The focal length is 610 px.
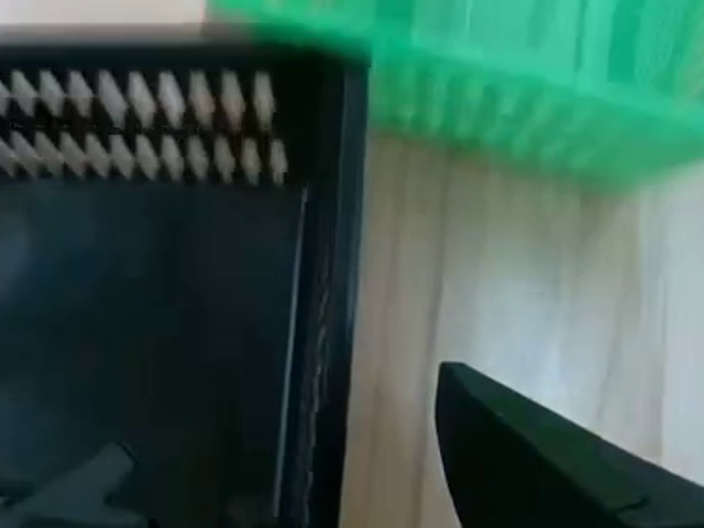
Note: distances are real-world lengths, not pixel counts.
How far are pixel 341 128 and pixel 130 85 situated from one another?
5.2 cm

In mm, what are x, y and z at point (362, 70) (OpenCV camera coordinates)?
(2, -39, 125)

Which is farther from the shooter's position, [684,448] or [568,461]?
[684,448]

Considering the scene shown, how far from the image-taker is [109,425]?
0.508 feet

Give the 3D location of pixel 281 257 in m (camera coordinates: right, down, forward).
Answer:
(-0.020, -0.002, 0.165)

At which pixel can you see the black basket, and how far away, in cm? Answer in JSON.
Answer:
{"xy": [51, 285], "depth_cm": 16.5}

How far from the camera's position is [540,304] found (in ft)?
0.538

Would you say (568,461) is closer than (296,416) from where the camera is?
Yes

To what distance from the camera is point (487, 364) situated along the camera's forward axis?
160 millimetres

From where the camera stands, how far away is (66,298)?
164 mm

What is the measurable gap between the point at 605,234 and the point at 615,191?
0.040 feet

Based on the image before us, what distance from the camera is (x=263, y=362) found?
0.158m

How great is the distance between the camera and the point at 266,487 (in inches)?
5.90

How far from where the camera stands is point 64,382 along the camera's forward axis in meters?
0.158

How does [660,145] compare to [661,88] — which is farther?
[661,88]

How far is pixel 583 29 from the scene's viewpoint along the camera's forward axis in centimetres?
18.2

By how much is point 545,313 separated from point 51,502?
0.440 ft
